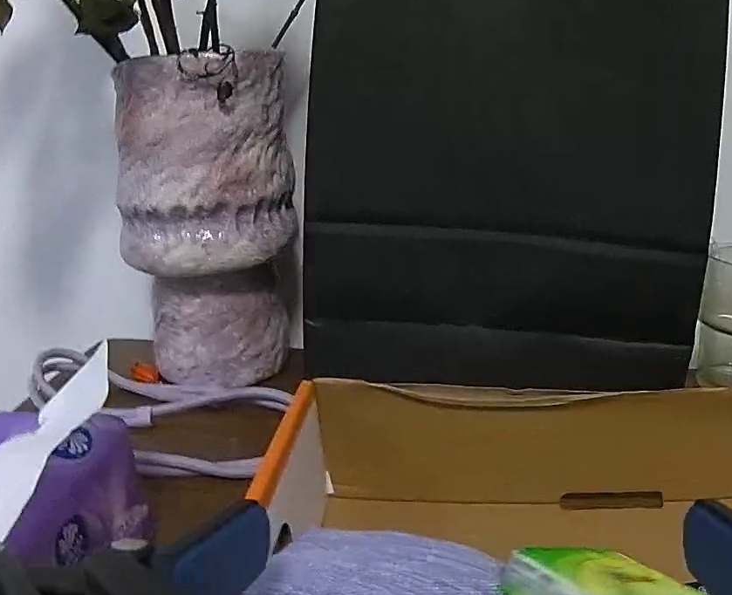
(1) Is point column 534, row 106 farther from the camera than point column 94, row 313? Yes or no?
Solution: no
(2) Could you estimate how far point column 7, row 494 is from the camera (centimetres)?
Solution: 20.5
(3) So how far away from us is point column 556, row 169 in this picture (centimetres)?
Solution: 37.8
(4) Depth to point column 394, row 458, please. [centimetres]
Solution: 33.8
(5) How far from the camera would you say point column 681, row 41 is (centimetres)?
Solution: 33.1
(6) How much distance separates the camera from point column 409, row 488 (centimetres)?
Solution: 34.3
